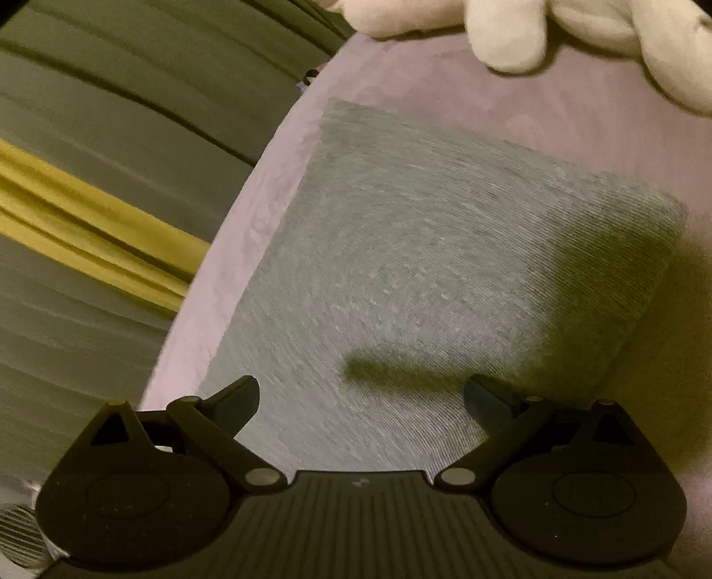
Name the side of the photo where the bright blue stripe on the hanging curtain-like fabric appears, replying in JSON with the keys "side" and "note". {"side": "left", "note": "The stripe is yellow, not bright blue."}
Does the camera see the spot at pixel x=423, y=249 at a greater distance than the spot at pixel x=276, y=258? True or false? False
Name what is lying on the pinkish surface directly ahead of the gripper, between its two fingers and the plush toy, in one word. Cloth
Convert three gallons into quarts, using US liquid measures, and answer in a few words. 12 quarts
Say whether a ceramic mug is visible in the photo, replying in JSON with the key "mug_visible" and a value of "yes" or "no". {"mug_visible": "no"}
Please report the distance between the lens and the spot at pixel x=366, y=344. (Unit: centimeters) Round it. 18 centimeters
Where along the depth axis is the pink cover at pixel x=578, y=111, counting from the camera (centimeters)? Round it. 13 centimeters
